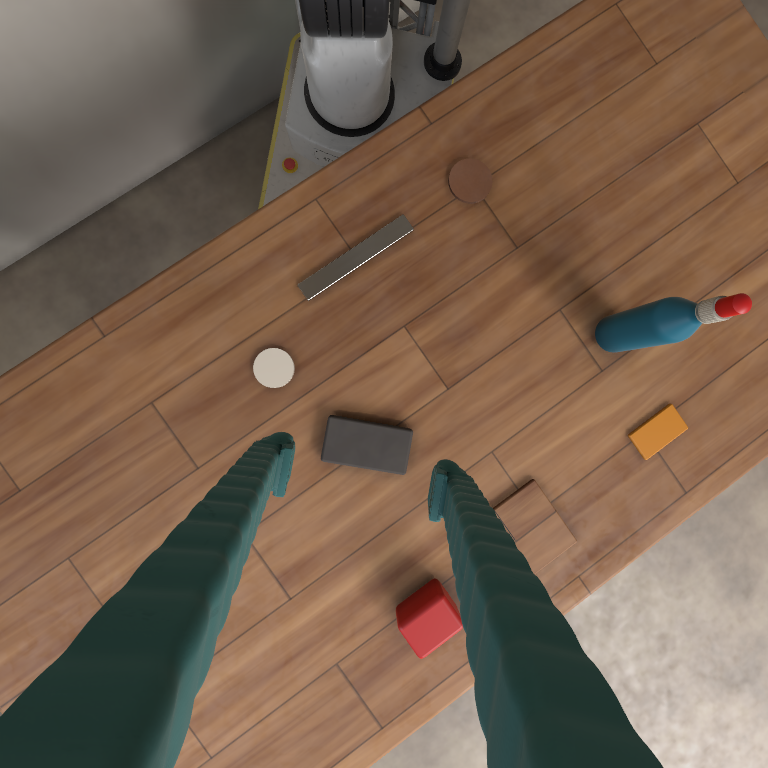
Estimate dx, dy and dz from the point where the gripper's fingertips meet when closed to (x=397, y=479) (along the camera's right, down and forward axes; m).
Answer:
(0.040, 0.068, 0.223)

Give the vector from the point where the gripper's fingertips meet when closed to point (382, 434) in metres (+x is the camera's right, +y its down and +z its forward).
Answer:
(0.017, -0.004, 0.205)

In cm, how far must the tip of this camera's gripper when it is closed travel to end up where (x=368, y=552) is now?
28.1

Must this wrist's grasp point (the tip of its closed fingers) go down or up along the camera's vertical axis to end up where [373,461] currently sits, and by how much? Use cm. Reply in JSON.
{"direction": "down", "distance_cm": 3.6}

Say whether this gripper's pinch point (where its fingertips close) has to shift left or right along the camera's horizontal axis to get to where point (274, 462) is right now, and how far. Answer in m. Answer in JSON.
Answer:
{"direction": "left", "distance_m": 0.056}

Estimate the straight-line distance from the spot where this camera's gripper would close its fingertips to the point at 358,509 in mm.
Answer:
247

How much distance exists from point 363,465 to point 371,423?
0.063 metres

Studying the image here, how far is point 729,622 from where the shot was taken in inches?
52.76

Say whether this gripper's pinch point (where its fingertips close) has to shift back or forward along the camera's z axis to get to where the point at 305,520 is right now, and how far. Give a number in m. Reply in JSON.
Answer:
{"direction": "forward", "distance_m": 0.214}

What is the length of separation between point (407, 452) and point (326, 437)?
12.2 cm

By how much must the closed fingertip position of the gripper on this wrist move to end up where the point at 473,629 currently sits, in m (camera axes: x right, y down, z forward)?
(0.049, 0.003, -0.180)

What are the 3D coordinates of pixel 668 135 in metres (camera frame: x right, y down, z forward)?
(0.471, -0.411, 0.553)

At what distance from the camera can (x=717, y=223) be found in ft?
1.818

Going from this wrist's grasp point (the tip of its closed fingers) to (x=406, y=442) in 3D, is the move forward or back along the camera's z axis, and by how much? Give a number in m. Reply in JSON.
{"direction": "forward", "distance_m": 0.207}

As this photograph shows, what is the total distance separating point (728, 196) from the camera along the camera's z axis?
55.6cm

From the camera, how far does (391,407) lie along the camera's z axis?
0.517m

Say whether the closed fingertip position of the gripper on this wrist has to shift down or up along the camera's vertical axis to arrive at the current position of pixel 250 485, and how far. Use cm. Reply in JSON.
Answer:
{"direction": "up", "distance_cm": 2.9}

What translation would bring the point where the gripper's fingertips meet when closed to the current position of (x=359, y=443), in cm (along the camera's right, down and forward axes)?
(-1.7, 0.9, 20.3)

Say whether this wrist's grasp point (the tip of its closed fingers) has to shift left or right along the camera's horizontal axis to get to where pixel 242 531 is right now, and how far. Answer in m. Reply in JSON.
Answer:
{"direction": "left", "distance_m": 0.033}
